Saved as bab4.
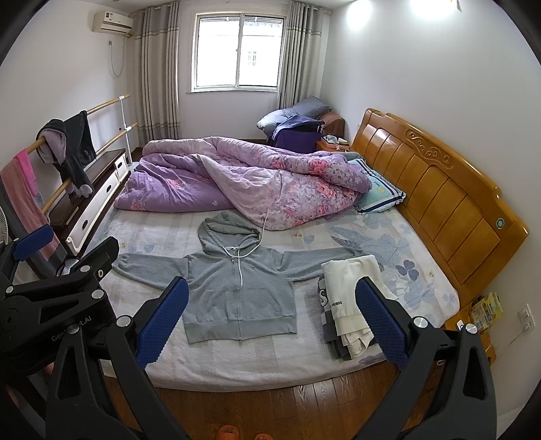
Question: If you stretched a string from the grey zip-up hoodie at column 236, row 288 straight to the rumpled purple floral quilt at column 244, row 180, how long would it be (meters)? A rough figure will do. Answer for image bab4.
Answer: In the real scene, the grey zip-up hoodie at column 236, row 288 and the rumpled purple floral quilt at column 244, row 180 are separated by 0.63 m, point to point.

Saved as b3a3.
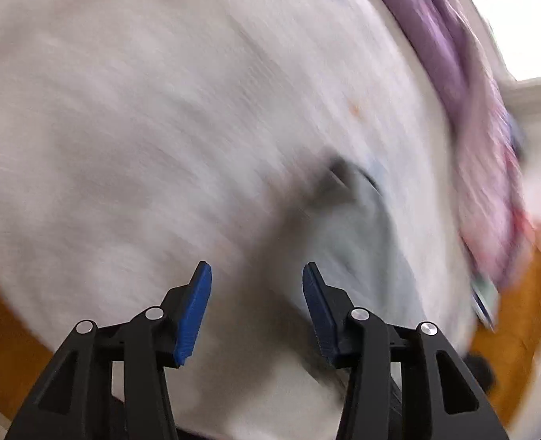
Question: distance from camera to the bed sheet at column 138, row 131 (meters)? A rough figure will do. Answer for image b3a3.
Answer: The estimated depth of the bed sheet at column 138, row 131 from the camera is 0.16 m.

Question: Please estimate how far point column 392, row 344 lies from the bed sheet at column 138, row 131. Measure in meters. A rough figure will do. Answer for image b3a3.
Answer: The bed sheet at column 138, row 131 lies at a distance from point column 392, row 344 of about 0.21 m.

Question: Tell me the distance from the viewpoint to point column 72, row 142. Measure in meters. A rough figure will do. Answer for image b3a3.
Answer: Point column 72, row 142 has a depth from the camera of 0.13 m.

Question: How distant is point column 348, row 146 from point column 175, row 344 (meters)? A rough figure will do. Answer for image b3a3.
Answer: The distance separating point column 175, row 344 and point column 348, row 146 is roughly 0.29 m.

